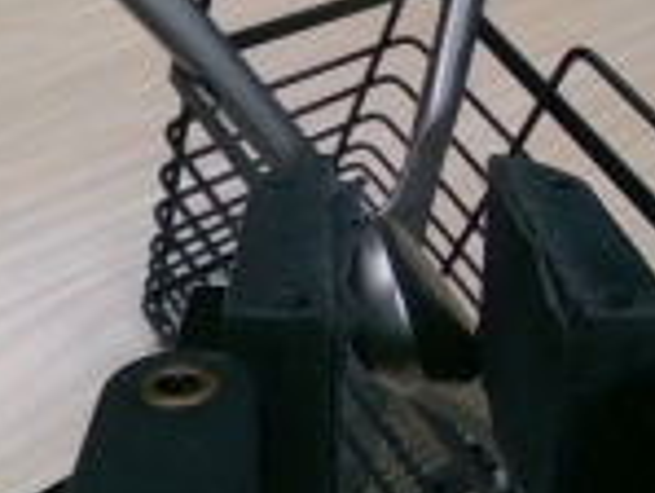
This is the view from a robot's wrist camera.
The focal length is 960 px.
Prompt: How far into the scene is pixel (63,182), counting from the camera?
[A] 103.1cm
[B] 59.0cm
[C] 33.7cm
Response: [C] 33.7cm

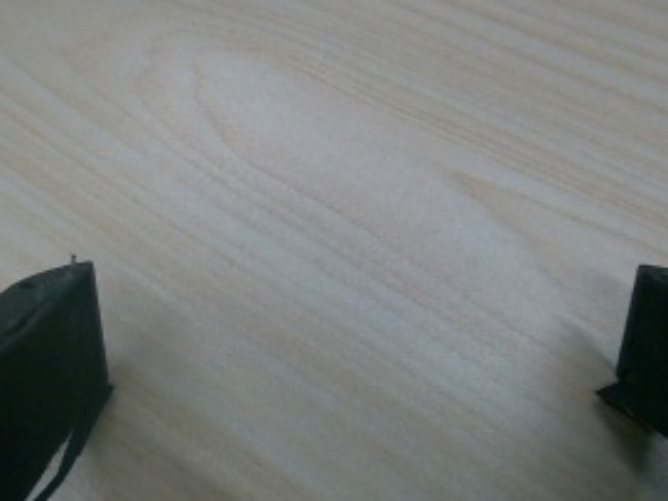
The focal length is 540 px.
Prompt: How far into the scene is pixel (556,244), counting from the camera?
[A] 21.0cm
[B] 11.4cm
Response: [B] 11.4cm

